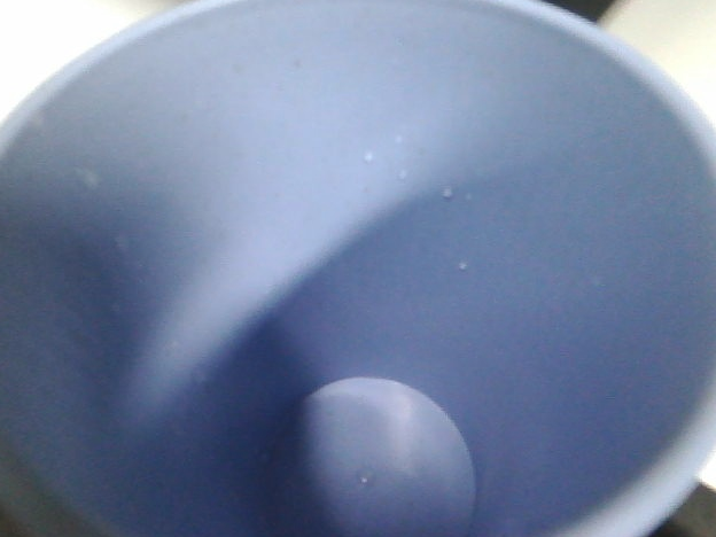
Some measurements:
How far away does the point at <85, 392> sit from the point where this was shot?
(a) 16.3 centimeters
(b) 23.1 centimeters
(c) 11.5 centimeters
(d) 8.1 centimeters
d
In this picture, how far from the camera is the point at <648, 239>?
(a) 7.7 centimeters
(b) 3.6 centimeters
a
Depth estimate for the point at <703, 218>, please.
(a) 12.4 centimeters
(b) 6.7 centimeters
b
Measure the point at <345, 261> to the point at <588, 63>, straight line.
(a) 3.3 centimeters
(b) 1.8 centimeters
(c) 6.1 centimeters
c
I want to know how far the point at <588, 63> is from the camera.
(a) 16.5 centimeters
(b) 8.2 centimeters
b
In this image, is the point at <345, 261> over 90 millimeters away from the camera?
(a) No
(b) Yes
b
